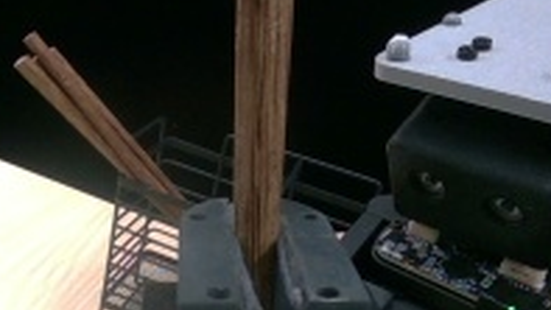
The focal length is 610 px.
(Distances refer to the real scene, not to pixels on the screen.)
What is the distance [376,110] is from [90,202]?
71.1cm

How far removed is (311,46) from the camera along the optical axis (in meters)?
1.164

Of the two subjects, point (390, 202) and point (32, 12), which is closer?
point (390, 202)

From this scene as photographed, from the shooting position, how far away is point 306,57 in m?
1.173

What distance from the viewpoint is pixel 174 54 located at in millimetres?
1208

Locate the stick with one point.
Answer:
(267, 46)

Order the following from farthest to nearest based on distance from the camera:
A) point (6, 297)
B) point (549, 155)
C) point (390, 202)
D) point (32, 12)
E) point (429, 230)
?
point (32, 12), point (6, 297), point (390, 202), point (429, 230), point (549, 155)

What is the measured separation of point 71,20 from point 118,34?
0.111 metres

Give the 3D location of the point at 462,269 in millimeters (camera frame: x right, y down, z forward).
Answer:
(47, 30, 161)

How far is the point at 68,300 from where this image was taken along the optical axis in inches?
17.38

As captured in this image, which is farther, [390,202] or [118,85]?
[118,85]

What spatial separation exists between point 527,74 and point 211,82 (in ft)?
3.582

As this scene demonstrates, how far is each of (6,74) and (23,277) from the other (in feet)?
3.296

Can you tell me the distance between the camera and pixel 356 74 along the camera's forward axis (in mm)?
1162

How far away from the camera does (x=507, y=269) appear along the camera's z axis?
159 mm

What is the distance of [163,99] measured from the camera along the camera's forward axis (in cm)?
124.5

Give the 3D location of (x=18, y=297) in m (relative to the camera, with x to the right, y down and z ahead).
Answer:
(-0.193, 0.107, 0.426)

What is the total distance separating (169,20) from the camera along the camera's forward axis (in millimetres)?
1188
